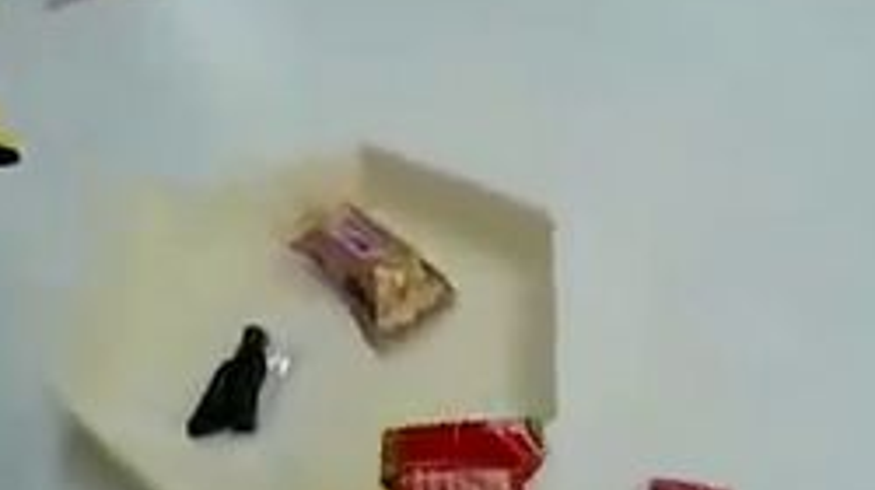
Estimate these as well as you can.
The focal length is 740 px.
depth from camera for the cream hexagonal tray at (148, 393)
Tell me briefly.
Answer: 286 millimetres.
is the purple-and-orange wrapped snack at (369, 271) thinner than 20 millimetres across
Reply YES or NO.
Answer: NO
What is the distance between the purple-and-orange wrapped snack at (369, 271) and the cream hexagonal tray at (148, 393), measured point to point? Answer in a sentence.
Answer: It comes to 108 millimetres.
